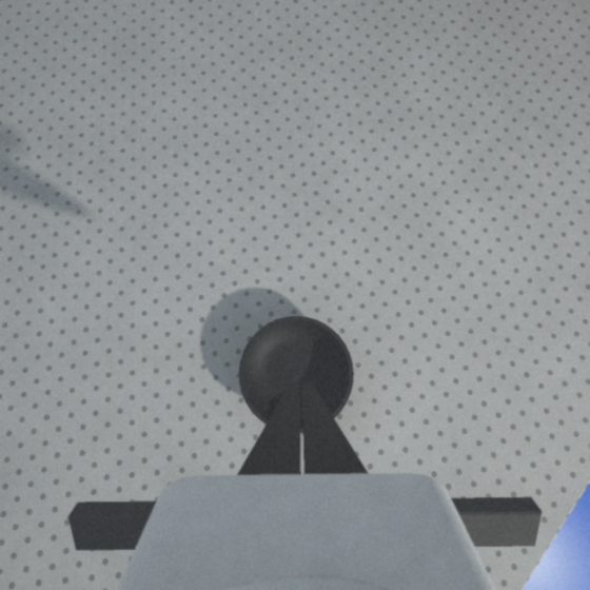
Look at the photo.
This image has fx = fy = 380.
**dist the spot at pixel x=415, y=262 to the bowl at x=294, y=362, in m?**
0.125 m

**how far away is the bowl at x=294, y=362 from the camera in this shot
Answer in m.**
0.280 m

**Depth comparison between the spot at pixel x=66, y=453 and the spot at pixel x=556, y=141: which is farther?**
the spot at pixel x=556, y=141

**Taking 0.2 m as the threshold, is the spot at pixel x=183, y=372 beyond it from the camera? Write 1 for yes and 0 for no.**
1

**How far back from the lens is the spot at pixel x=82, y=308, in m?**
0.293 m

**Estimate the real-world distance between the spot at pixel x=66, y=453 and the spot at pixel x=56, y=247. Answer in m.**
0.159 m

